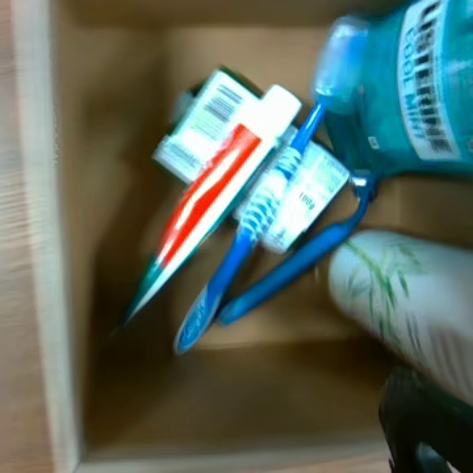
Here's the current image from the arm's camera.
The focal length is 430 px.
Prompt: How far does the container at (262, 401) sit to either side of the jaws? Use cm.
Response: 3.9 to the right

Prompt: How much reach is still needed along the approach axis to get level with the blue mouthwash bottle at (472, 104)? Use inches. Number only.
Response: 2.5

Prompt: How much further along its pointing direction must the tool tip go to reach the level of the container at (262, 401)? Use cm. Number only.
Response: 7.3

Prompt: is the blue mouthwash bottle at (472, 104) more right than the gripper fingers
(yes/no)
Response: Yes

